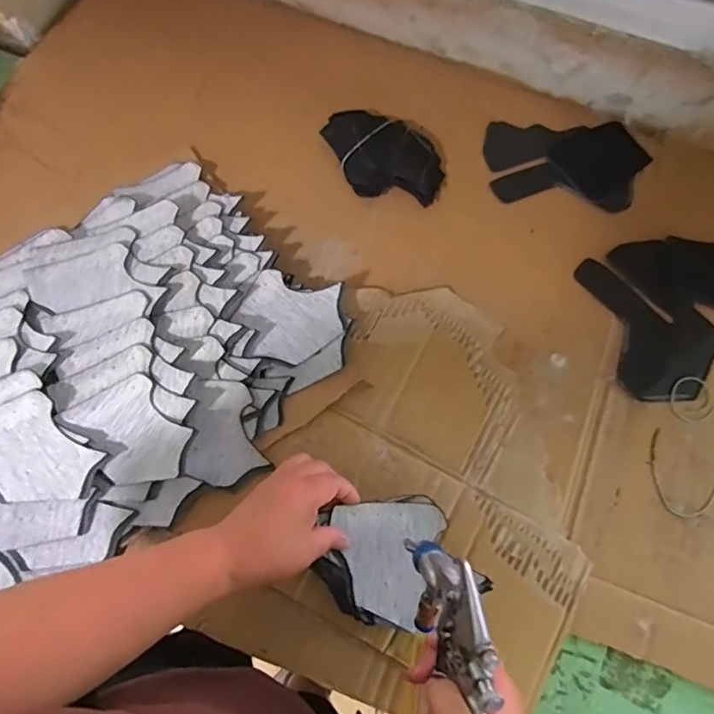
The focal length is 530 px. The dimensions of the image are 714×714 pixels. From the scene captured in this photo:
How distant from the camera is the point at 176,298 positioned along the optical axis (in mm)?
554

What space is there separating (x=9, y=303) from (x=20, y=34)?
39.3 centimetres

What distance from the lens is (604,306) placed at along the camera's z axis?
612 millimetres

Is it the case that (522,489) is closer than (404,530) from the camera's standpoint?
No

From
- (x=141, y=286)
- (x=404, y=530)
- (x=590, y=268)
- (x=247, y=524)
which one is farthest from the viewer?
(x=590, y=268)

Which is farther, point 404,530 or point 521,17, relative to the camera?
point 521,17

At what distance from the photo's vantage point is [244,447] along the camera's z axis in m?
0.540

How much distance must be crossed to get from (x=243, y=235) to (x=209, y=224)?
39mm

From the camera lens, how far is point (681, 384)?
0.589 metres

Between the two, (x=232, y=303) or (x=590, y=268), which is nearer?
(x=232, y=303)

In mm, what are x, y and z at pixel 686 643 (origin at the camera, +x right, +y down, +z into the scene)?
(324, 282, 526)

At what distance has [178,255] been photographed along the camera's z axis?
0.573m

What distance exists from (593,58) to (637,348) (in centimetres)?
32.4

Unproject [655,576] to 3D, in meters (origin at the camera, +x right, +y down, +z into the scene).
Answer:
(0.301, 0.222, 0.539)

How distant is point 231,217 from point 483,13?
0.352 metres

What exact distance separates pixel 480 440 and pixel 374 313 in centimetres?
18.0

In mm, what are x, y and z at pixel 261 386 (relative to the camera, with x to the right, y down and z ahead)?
(-99, 31, 552)

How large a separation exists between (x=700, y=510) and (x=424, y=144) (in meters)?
0.511

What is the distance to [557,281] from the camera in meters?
0.623

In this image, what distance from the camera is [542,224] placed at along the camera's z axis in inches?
25.39

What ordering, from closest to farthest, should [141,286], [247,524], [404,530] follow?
[247,524] → [404,530] → [141,286]

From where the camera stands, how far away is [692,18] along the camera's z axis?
600 millimetres

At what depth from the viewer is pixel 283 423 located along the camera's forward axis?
0.560 meters
